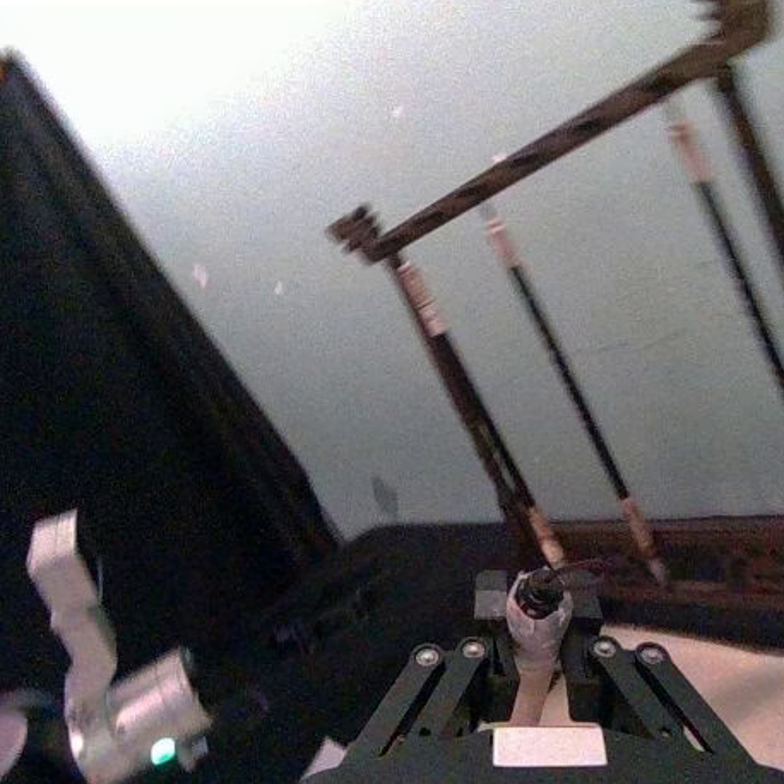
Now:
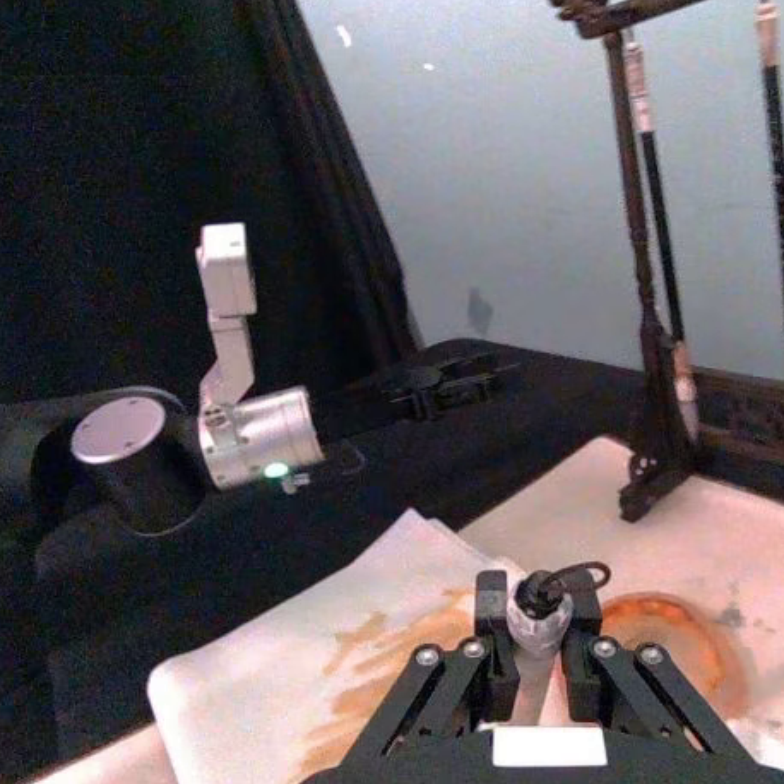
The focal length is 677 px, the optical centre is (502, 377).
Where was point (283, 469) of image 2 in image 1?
[170, 746]
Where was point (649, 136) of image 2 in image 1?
[443, 337]
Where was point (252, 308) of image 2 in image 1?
[97, 598]
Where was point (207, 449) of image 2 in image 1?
[80, 753]
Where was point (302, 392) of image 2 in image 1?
[178, 657]
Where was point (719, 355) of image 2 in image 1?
[602, 490]
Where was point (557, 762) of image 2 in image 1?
on the gripper
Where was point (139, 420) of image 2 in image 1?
out of view
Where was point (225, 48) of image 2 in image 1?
[86, 311]
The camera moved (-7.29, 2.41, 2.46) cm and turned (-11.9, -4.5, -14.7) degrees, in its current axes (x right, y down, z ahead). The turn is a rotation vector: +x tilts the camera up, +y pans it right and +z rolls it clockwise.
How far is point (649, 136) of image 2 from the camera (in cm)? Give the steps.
Match in image 1: (443, 337)
Lens distortion: small
With the camera's turn undone = (443, 337) rotated by (11.9, 4.5, 14.7) degrees = (526, 186)
Parallax in x = 526 - 649 = -123 px
Pixels from centre = 526 - 502 = 24 px
Depth = (focal length × move right - pixels from centre × move ahead) / parallax = (677 × (-7.29) - 24 × 2.46) / (-123) = (-4935.33 - 59.04) / (-123) = -4994.37 / (-123) = 40.6 cm
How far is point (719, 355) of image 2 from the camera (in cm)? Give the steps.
Match in image 1: (602, 490)
Lens distortion: small
With the camera's turn undone = (602, 490) rotated by (11.9, 4.5, 14.7) degrees = (640, 379)
Parallax in x = 640 - 719 = -79 px
Pixels from centre = 640 - 502 = 138 px
Depth = (focal length × move right - pixels from centre × move ahead) / parallax = (677 × (-7.29) - 138 × 2.46) / (-79) = (-4935.33 - 339.48) / (-79) = -5274.81 / (-79) = 66.8 cm
